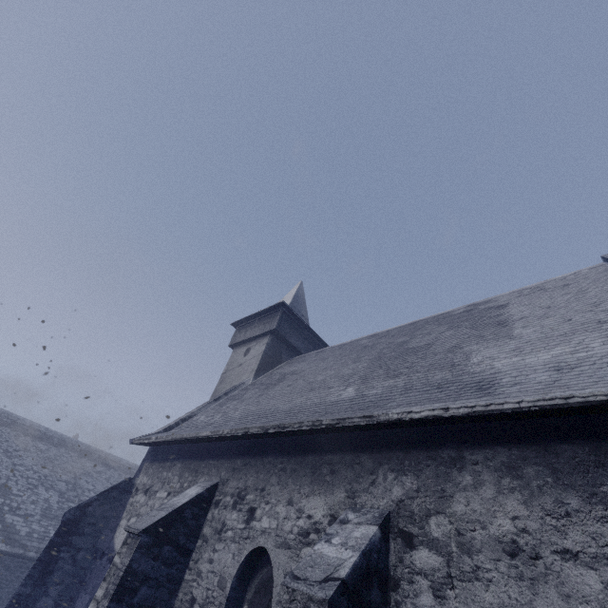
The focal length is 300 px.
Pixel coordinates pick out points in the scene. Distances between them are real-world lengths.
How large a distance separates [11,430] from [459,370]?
2828 cm

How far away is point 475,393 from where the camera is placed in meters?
4.42

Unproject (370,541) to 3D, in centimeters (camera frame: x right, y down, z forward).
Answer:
(80, 289, 369)

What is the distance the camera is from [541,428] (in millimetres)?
3684

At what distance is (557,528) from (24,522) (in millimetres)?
24522

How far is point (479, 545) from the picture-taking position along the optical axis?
11.1 ft

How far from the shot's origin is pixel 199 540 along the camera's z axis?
618 cm

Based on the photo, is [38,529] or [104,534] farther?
[38,529]

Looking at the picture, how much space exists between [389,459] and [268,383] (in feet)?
25.2

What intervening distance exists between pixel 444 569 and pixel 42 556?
1036cm

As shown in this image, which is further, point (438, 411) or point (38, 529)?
point (38, 529)

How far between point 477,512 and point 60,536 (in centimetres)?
1071

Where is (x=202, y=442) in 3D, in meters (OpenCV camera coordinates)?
(-2.75, 3.76, 8.27)

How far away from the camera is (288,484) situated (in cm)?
561

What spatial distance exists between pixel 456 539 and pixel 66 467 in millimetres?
27182

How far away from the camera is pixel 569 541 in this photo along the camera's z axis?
2.97 meters

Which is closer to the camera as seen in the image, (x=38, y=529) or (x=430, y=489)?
(x=430, y=489)

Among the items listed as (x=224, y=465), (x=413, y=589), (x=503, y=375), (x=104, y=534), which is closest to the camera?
(x=413, y=589)

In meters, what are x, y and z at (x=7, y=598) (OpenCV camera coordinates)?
(-14.47, 14.33, 14.82)

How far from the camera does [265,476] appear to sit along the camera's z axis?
6.10 m

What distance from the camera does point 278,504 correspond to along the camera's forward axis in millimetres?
5457

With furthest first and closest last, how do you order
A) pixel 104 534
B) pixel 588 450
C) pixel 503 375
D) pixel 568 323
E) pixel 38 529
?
1. pixel 38 529
2. pixel 104 534
3. pixel 568 323
4. pixel 503 375
5. pixel 588 450

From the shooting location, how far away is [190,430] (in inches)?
349
